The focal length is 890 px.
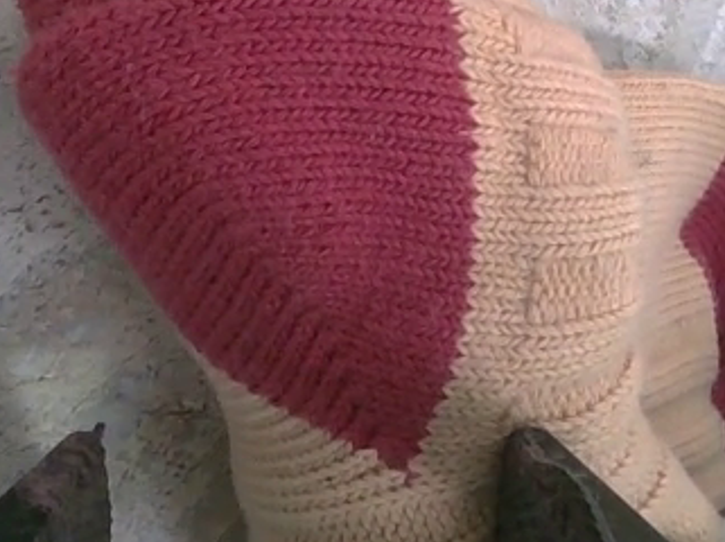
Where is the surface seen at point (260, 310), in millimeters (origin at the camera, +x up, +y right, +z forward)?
(-4, -10, 88)

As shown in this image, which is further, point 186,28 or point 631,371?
point 631,371

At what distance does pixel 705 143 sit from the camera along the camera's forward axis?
157mm

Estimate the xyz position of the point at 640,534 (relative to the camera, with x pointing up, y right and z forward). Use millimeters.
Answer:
(-20, 22, 74)

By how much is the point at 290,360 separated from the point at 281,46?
0.102ft

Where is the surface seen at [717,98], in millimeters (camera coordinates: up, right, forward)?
(30, 61, 156)

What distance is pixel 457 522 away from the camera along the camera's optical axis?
0.10 m

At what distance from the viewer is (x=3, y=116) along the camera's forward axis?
9.9cm

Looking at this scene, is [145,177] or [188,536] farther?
[188,536]

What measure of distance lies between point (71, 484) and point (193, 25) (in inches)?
1.72

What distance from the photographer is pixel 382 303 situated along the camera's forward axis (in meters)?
0.09

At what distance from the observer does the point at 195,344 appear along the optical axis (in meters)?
0.09

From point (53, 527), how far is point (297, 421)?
0.03 meters

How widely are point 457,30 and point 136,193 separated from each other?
0.117 ft

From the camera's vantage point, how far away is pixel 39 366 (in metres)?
0.10

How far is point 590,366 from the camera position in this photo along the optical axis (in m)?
0.10

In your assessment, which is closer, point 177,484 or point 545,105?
point 545,105

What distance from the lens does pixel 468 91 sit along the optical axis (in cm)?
8.9

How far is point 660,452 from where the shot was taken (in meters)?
0.11
